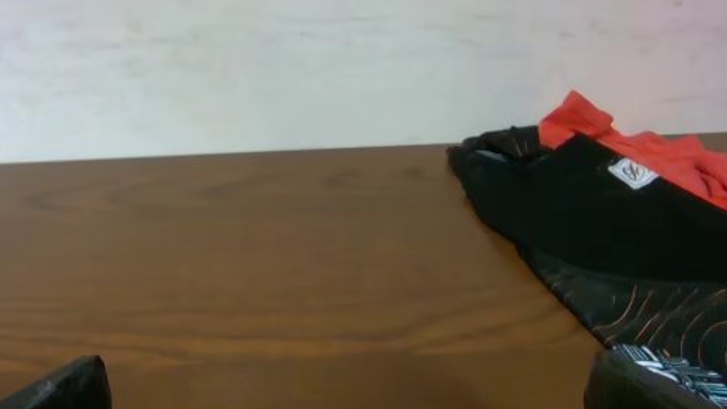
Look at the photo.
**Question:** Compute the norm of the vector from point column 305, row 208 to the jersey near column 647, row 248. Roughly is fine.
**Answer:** roughly 30 cm

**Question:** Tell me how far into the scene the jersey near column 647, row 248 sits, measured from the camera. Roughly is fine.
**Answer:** roughly 39 cm

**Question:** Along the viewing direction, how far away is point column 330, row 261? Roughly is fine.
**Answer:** roughly 41 cm

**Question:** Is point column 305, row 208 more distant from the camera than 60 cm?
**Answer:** no

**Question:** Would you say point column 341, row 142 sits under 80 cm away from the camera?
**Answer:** yes

